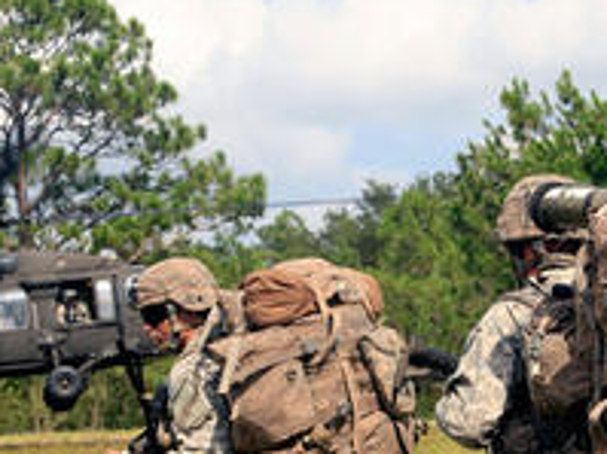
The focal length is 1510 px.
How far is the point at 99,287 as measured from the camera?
14.2 m

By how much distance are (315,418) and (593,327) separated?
177 cm

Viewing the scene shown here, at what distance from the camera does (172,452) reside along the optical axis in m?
5.72

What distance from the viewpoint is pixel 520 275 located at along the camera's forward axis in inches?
211

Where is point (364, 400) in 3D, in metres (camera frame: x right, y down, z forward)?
(0.23, 0.64, 5.53)

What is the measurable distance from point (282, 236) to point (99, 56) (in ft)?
109

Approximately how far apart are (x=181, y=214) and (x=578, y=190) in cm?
2890

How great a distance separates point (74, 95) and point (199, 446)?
29.6m

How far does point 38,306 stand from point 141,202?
1901cm

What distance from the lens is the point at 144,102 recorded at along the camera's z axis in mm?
34523

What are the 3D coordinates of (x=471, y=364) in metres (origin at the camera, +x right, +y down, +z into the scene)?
(0.55, 0.45, 4.89)

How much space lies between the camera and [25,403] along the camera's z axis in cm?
2535

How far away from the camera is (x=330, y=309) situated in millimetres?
5614

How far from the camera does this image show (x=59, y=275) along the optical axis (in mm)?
14222

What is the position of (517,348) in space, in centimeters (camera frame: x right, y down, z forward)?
(70, 40, 489)

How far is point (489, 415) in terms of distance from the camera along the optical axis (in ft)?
15.9

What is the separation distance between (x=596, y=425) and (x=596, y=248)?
18.4 inches

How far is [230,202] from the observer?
112 ft
